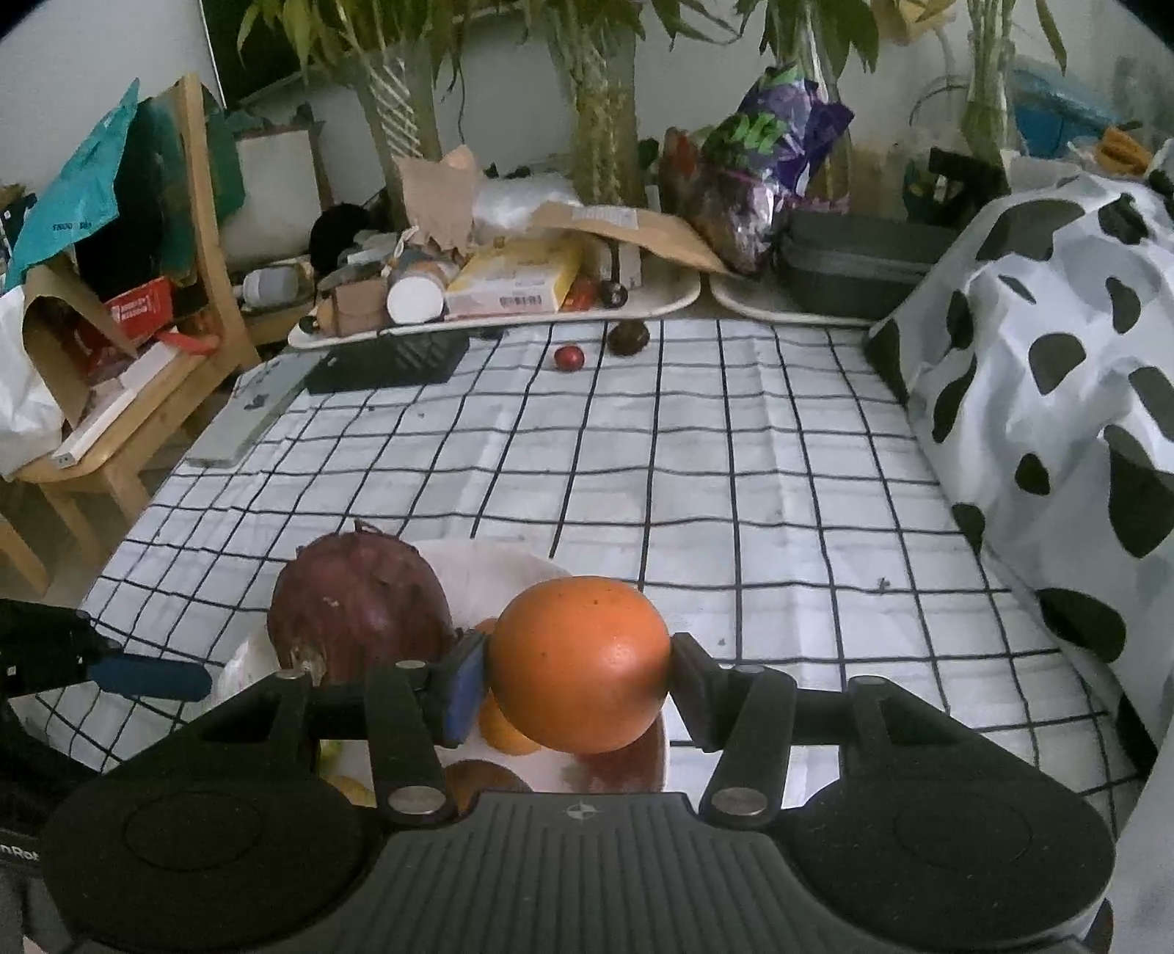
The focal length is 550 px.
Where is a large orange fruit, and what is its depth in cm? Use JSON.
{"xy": [580, 664], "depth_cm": 11.8}
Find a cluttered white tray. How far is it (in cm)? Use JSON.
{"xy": [500, 319], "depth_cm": 45.1}
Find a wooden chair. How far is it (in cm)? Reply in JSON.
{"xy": [224, 275], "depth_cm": 74.0}
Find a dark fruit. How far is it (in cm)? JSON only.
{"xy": [628, 337], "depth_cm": 40.1}
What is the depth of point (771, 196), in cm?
40.6
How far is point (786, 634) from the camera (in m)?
0.229
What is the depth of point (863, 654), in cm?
21.5
